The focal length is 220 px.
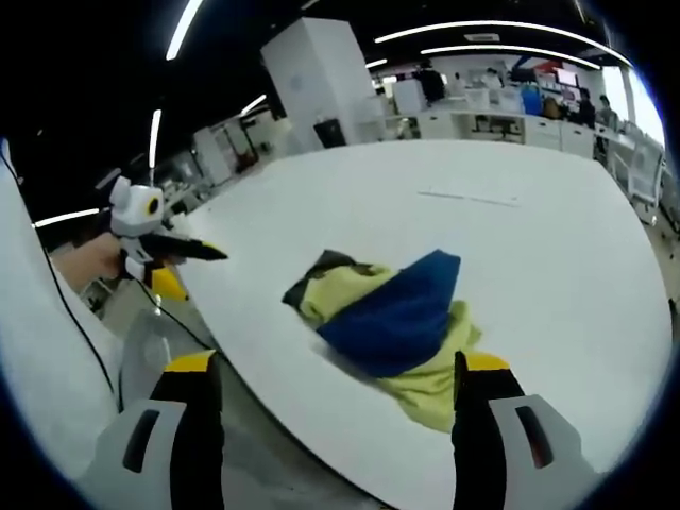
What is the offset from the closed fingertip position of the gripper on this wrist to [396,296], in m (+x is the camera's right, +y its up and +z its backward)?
(0.054, 0.011, -0.108)

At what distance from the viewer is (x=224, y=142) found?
242.63 inches

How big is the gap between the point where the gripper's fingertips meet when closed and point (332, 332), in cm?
14.5

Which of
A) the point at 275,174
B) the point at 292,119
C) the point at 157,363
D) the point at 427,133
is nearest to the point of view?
the point at 157,363

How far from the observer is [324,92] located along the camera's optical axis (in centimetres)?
242.5

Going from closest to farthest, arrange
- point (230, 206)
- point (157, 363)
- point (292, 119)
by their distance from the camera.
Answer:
1. point (157, 363)
2. point (230, 206)
3. point (292, 119)

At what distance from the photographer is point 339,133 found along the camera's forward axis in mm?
2642

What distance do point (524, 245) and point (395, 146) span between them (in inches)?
35.37

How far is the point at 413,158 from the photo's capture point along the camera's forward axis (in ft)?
2.591

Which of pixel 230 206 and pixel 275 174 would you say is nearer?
pixel 230 206

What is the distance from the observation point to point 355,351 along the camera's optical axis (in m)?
0.240

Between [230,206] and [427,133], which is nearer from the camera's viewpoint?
[230,206]

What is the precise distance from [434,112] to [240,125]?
22.398ft

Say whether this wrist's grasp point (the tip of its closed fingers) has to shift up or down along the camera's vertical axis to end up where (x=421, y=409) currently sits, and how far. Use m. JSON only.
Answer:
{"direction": "down", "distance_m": 0.101}

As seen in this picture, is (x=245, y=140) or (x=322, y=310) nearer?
(x=322, y=310)

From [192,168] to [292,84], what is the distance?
16.191 ft

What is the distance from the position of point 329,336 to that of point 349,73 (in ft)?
11.333

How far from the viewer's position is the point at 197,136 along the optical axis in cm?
538.8

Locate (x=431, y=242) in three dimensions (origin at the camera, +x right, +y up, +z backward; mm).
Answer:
(178, 25, -393)

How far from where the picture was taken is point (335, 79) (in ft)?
7.602

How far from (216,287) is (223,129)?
769.9 centimetres

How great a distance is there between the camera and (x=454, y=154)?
72.0cm

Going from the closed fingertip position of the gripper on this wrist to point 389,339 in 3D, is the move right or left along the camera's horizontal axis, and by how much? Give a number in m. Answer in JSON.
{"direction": "right", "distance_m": 0.044}

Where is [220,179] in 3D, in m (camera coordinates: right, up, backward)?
(-3.796, 2.528, -6.422)

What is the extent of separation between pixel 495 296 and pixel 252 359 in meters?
0.379

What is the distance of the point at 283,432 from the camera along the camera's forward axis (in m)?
0.235

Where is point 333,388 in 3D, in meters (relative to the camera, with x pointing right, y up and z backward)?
(-0.004, -0.164, -0.246)
